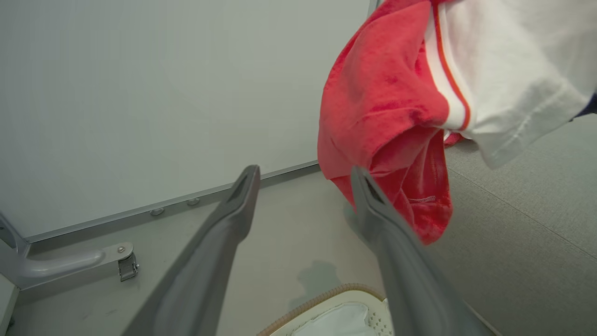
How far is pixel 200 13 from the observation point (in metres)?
0.451

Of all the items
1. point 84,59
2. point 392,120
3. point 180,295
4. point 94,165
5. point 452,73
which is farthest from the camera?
point 94,165

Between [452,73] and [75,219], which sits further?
[75,219]

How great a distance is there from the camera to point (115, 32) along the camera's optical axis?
1.306ft

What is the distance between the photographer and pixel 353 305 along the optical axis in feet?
1.376

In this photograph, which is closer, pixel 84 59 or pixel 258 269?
pixel 84 59

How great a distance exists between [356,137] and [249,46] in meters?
0.506

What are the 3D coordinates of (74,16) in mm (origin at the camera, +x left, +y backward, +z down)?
(380, -356, -247)

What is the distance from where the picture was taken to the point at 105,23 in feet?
1.258

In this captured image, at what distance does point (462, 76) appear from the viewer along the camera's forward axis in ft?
0.446

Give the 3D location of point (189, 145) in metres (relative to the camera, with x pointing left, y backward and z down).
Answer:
(0.284, -0.588, -0.041)

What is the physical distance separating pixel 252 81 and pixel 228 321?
56.3cm

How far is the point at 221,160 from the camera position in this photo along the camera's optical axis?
663 millimetres

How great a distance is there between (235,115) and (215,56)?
6.04 inches

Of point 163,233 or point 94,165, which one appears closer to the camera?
point 94,165

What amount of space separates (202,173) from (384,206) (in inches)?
25.48

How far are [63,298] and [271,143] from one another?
0.627 metres

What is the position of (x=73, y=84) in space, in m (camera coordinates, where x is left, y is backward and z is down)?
(0.424, -0.404, -0.146)

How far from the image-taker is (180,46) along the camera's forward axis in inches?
18.32

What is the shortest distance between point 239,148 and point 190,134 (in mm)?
145

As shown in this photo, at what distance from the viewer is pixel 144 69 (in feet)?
1.487

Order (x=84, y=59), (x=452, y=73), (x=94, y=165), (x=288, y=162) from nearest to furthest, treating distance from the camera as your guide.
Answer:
(x=452, y=73), (x=84, y=59), (x=94, y=165), (x=288, y=162)

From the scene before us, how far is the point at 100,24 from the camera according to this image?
0.381 metres
